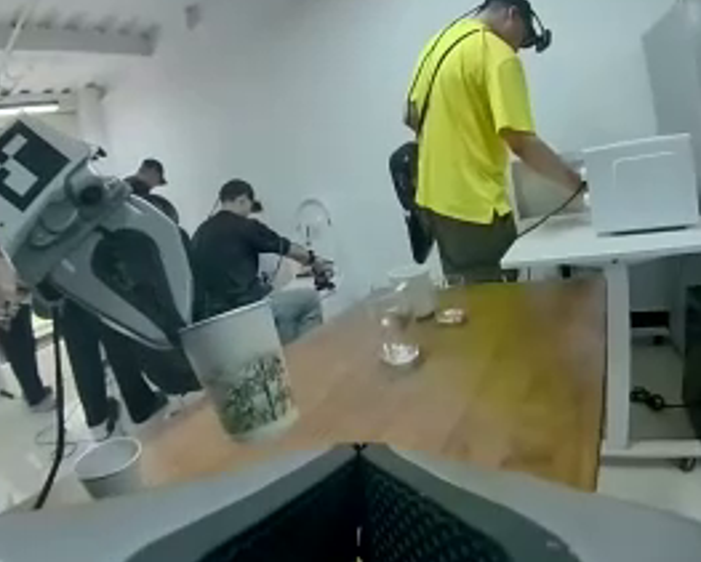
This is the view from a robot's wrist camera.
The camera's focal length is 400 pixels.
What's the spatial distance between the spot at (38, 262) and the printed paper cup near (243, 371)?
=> 0.17 m
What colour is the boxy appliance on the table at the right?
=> White
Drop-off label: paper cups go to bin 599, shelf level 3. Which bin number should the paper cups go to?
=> Bin 599
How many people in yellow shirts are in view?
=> There is one person in a yellow shirt.
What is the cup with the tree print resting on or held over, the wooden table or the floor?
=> The cup with the tree print is at the wooden table.
